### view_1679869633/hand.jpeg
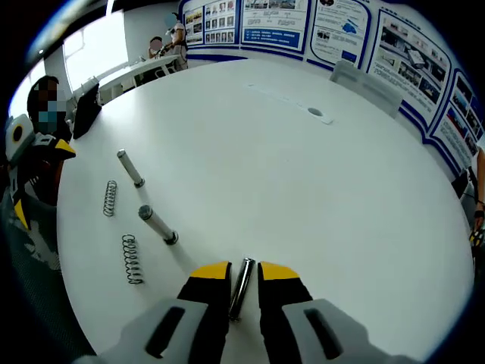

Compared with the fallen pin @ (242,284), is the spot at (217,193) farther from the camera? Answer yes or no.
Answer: yes
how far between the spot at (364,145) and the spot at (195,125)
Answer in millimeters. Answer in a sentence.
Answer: Measured point to point, the spot at (364,145) and the spot at (195,125) are 358 mm apart.
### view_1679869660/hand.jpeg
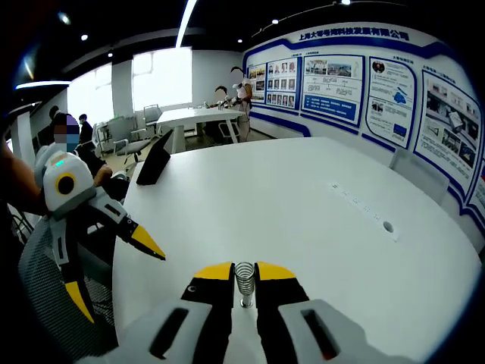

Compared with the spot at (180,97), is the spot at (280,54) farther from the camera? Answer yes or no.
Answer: no
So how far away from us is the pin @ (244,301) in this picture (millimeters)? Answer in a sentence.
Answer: The pin @ (244,301) lies at roughly 165 mm from the camera.
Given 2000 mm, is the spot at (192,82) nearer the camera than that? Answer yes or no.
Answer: no
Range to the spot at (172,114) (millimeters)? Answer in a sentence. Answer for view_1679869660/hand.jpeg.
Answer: The camera sees the spot at (172,114) at a depth of 2228 mm.
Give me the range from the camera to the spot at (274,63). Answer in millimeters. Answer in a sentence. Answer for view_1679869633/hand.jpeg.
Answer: The photo places the spot at (274,63) at a depth of 762 mm.
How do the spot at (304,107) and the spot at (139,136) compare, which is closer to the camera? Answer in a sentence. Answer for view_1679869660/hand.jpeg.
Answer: Between the spot at (139,136) and the spot at (304,107), the nearer to the camera turns out to be the spot at (304,107).
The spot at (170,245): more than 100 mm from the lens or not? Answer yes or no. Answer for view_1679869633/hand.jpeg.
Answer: yes
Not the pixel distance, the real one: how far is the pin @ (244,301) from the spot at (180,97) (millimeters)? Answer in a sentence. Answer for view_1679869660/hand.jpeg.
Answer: The direct distance between the pin @ (244,301) and the spot at (180,97) works out to 4576 mm.
